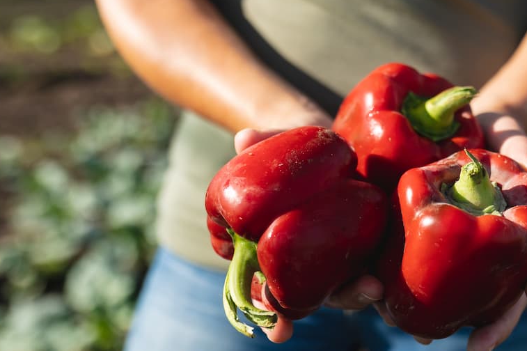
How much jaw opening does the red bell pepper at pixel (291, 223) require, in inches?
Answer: 4.0 in or so.
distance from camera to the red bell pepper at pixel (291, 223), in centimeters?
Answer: Depth: 67.9 cm.
